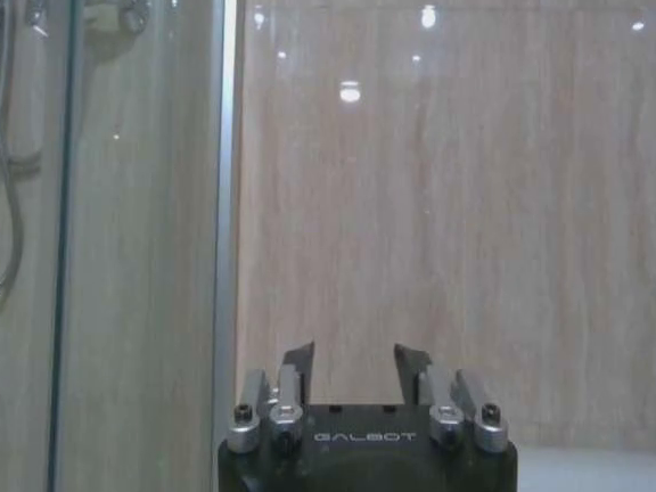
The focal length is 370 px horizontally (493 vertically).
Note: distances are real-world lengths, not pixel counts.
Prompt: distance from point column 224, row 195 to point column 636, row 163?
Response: 763 mm.

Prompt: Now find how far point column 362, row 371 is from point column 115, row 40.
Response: 670 mm.

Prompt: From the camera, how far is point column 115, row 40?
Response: 716 mm.

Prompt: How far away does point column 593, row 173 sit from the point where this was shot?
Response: 653 mm.

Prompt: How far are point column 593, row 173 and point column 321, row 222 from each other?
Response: 511 mm.

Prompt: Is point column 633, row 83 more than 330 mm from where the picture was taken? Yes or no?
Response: Yes.

